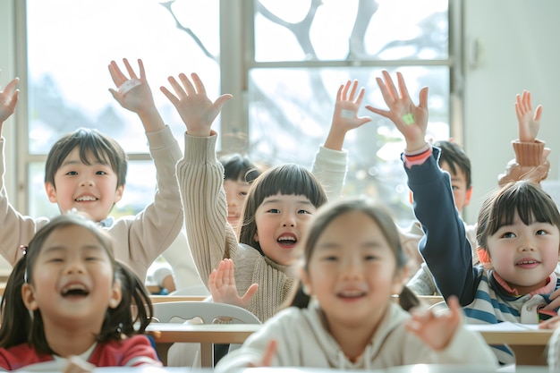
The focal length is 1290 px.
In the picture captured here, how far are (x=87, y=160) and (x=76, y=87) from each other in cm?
312

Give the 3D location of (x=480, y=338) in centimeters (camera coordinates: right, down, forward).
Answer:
(34, 26, 218)

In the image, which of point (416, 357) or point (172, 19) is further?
point (172, 19)

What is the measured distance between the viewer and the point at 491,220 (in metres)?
3.48

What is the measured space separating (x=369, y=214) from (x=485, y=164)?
473 cm

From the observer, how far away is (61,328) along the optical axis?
8.51ft

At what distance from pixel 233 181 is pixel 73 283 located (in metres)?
2.75

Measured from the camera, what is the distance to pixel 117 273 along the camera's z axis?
2723mm

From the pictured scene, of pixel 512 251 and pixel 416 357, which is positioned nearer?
pixel 416 357

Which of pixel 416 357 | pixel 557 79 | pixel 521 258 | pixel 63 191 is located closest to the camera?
pixel 416 357

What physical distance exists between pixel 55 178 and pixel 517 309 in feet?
6.07

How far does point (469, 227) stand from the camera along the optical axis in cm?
517

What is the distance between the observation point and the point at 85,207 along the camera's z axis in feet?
14.5

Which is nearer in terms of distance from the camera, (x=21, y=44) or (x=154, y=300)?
(x=154, y=300)

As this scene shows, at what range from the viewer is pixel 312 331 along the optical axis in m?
2.31

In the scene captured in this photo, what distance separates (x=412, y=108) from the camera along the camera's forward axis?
3.35 metres

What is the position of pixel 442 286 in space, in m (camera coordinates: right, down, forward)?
(0.43, 0.27, 3.42)

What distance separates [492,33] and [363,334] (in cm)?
493

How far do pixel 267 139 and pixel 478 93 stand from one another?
1206 millimetres

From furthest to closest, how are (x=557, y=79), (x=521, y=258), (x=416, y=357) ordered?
(x=557, y=79) → (x=521, y=258) → (x=416, y=357)

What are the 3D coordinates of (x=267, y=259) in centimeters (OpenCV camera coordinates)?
(-4, 22, 390)

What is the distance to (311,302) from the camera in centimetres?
246

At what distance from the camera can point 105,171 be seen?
14.8ft
